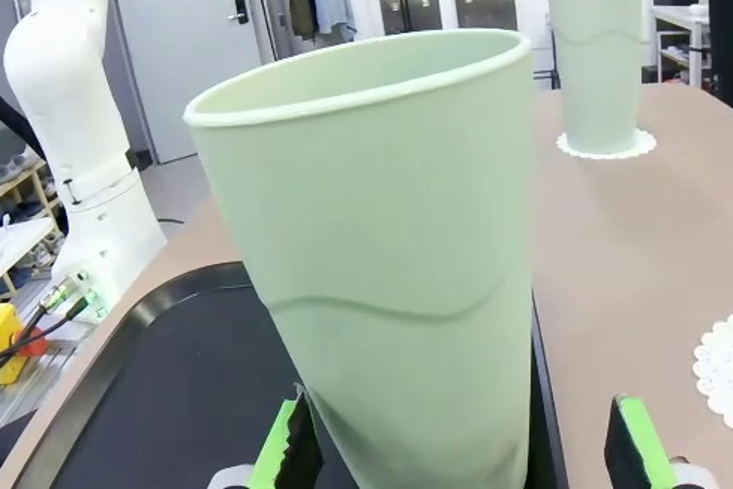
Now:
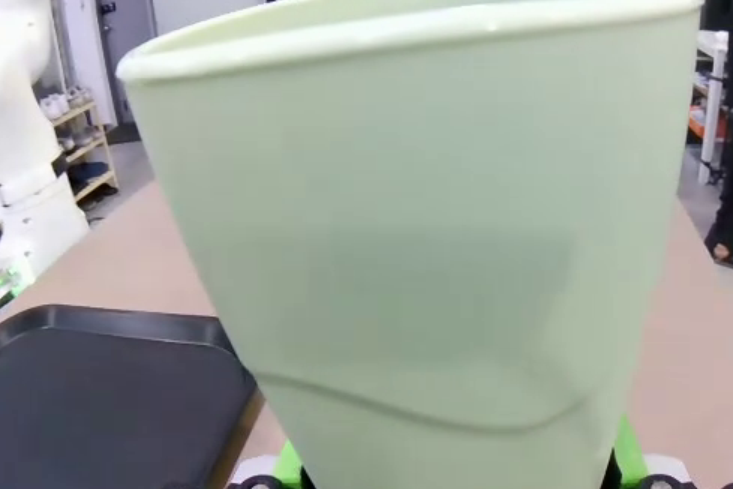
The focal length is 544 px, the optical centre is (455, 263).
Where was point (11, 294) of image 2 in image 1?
[84, 301]
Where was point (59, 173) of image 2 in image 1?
[132, 164]
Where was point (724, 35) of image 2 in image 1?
[700, 7]
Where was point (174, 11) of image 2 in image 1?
[146, 40]
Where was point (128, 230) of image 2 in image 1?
hidden
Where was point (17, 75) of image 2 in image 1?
[90, 58]
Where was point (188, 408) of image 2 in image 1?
hidden
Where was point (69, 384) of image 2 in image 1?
hidden
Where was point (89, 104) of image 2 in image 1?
hidden
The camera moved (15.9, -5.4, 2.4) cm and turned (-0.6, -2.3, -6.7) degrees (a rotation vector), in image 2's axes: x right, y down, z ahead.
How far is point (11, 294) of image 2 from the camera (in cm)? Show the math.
Same point in image 1: (84, 301)
Lens distortion: too large to triangulate
Estimated depth: about 55.6 cm
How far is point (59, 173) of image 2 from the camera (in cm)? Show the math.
Same point in image 1: (132, 164)
Lens distortion: too large to triangulate
Estimated depth: about 57.2 cm
